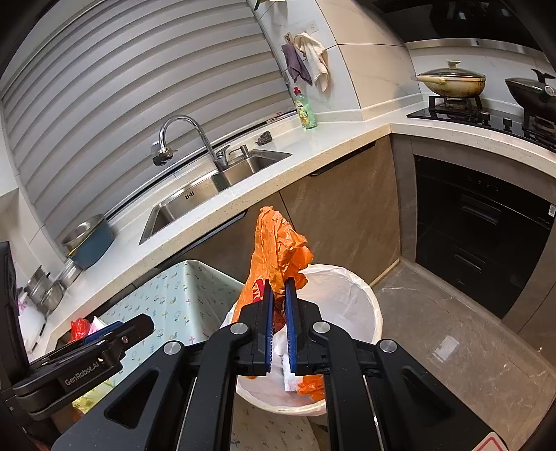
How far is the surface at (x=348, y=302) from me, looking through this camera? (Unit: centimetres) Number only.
35.9

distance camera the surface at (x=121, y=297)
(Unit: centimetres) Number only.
49.8

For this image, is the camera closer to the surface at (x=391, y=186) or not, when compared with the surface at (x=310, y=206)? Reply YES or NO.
NO

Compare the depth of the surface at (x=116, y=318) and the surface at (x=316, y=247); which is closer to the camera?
surface at (x=116, y=318)

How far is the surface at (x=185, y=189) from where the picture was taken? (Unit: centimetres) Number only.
93.5

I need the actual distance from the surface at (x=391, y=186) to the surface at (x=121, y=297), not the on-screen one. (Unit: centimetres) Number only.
105.8

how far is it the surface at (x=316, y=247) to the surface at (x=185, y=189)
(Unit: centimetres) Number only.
65.6

